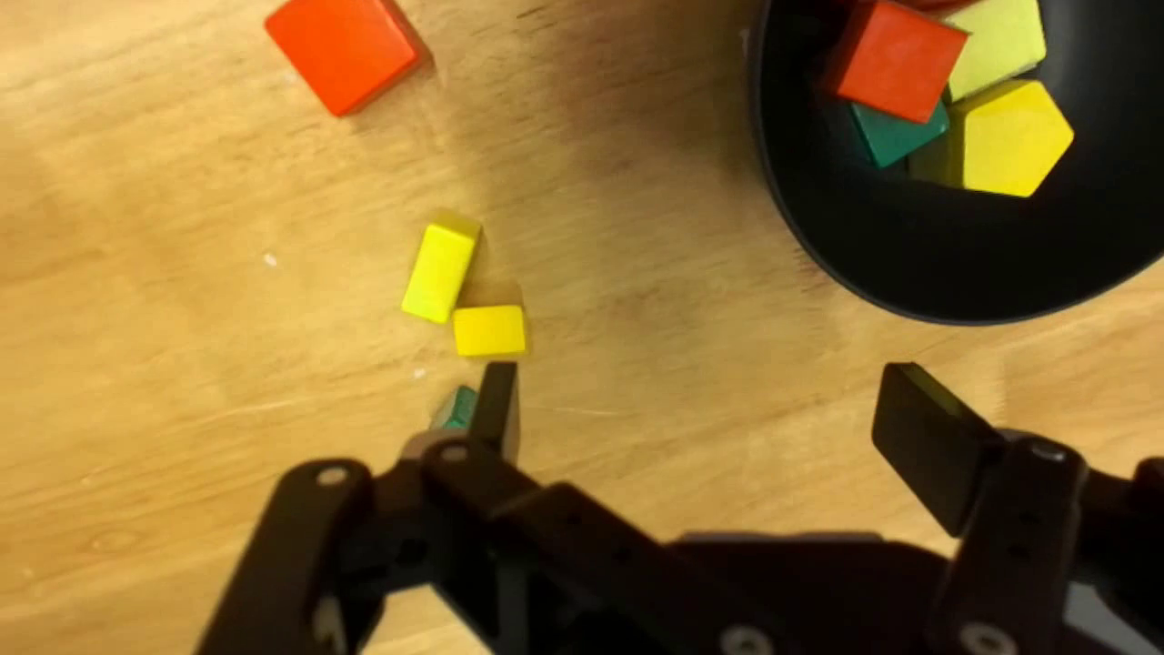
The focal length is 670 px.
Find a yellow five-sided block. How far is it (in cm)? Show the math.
Position in the image: (1000, 148)
Edge pixels: (951, 108), (1040, 183)
Span in the image = sqrt((1040 - 951)^2 + (183 - 108)^2) = 116 px
Real span ≈ 4.1 cm
Distance = focal length * real span / span in the image = 670 * 4.1 / 116 = 23.7 cm
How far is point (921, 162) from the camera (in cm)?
25.5
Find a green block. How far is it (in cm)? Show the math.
Position in the image: (895, 137)
Edge pixels: (861, 135), (941, 134)
Span in the image = sqrt((941 - 861)^2 + (135 - 134)^2) = 80 px
Real span ≈ 2.7 cm
Distance = focal length * real span / span in the image = 670 * 2.7 / 80 = 22.6 cm
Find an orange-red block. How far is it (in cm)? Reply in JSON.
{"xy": [349, 48], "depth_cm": 22.0}
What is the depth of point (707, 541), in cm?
9.7
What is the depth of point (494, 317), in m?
0.27
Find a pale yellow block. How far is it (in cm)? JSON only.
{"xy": [1004, 51], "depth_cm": 22.6}
